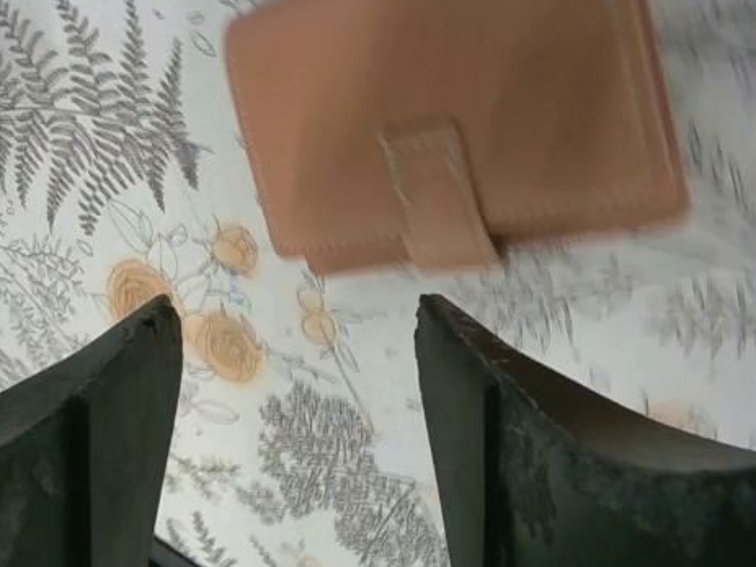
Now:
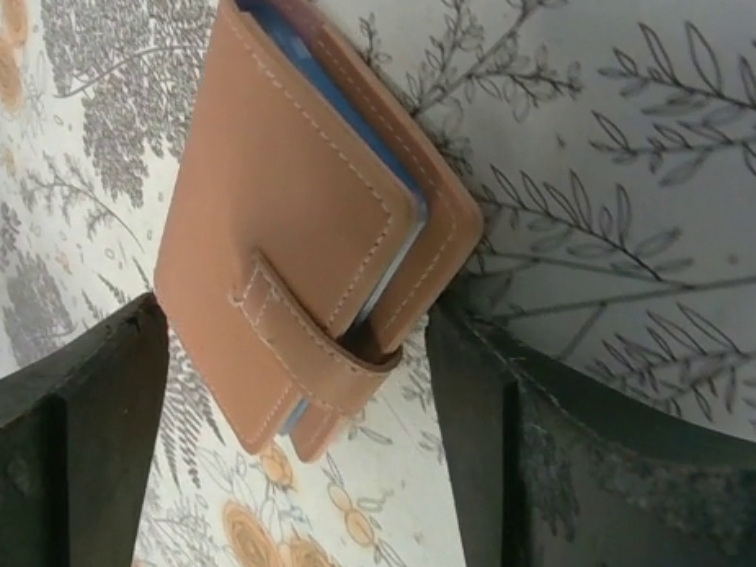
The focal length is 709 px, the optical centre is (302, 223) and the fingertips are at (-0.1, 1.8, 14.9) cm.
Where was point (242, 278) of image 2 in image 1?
[404, 127]
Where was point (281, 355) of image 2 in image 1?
[410, 201]
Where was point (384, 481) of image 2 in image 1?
[380, 304]
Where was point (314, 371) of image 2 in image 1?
[433, 228]
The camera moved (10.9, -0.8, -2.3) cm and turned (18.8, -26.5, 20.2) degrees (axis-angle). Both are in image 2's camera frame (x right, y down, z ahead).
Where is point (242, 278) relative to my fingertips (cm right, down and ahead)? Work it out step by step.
Match in image 1: (404, 127)
Lens distortion: small
Without the rotation = (404, 127) rotated by (-18.8, 26.5, -20.2) degrees = (782, 263)
Shift in x = 782 − 242 = 540 px
Pixels from centre = 782 − 302 = 480 px
Depth = (focal length × move right − pixels from centre × move ahead) ÷ shift = (709 × 10.9 − 480 × (-2.3)) ÷ 540 = (7728.1 − (-1104)) ÷ 540 = 8832.1 ÷ 540 = 16.4 cm
Right of the camera = (x − centre x) × depth ÷ focal length = (242 − 302) × 16.4 ÷ 709 = -1.4 cm
Down from the camera = (y − centre y) × depth ÷ focal length = (278 − 223) × 16.4 ÷ 709 = 1.3 cm
Offset = (right, down, depth) − fingertips = (-1.4, 1.3, 16.4) − (-0.1, 1.8, 14.9) = (-1.3, -0.5, 1.5) cm
Is that point where the fingertips would close? maybe
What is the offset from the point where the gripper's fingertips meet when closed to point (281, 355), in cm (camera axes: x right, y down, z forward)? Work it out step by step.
Match in image 1: (410, 201)
Lens distortion: small
Without the rotation = (410, 201) rotated by (-18.8, 26.5, -20.2) degrees = (837, 345)
Shift in x = 837 − 281 = 556 px
Pixels from centre = 837 − 302 = 535 px
Depth = (focal length × move right − pixels from centre × move ahead) ÷ shift = (709 × 10.9 − 535 × (-2.3)) ÷ 556 = (7728.1 − (-1230.5)) ÷ 556 = 8958.6 ÷ 556 = 16.1 cm
Right of the camera = (x − centre x) × depth ÷ focal length = (281 − 302) × 16.1 ÷ 709 = -0.5 cm
Down from the camera = (y − centre y) × depth ÷ focal length = (355 − 223) × 16.1 ÷ 709 = 3.0 cm
Offset = (right, down, depth) − fingertips = (-0.5, 3.0, 16.1) − (-0.1, 1.8, 14.9) = (-0.4, 1.2, 1.2) cm
Is that point where the fingertips would close? maybe
